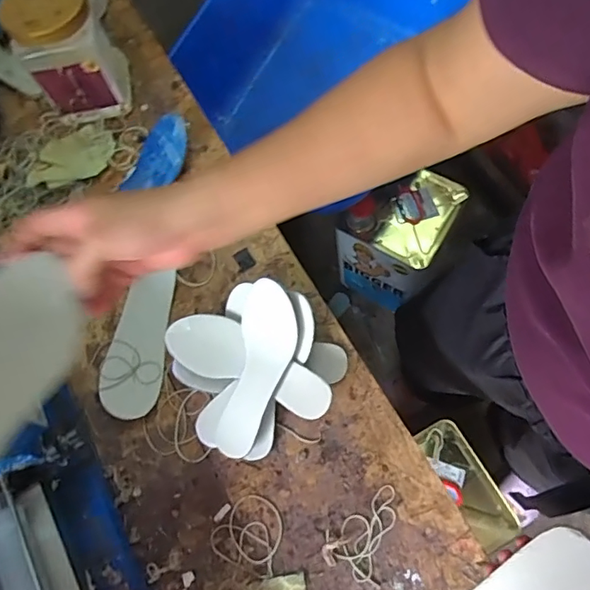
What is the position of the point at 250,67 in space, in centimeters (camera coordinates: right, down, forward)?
(-10.2, -53.8, 118.1)

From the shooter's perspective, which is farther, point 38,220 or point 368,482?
point 368,482

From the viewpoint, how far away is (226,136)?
121.3cm

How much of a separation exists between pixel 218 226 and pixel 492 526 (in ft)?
2.567

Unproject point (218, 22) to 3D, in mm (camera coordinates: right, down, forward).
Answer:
(-163, -594, 1090)

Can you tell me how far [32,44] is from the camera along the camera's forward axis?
705 millimetres

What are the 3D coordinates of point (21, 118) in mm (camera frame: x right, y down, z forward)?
(-456, -296, 857)

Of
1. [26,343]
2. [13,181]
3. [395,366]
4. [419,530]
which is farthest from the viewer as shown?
[395,366]

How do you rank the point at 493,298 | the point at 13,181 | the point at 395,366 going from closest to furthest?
the point at 493,298
the point at 13,181
the point at 395,366

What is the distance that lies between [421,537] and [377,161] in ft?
1.425

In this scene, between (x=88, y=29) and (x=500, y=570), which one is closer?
(x=500, y=570)

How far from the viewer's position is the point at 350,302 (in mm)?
1383

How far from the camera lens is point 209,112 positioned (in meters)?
1.173

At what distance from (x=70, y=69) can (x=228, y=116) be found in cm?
49.6

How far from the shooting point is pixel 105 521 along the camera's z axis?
1.928 feet

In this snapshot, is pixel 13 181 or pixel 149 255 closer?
pixel 149 255

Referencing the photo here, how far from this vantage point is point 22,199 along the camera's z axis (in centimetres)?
79.1

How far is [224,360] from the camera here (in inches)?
24.73

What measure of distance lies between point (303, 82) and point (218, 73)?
230 mm

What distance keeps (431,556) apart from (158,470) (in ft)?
1.128

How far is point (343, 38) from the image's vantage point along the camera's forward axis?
4.069 ft

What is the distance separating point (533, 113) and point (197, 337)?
44.6 cm

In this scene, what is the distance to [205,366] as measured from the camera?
0.624m
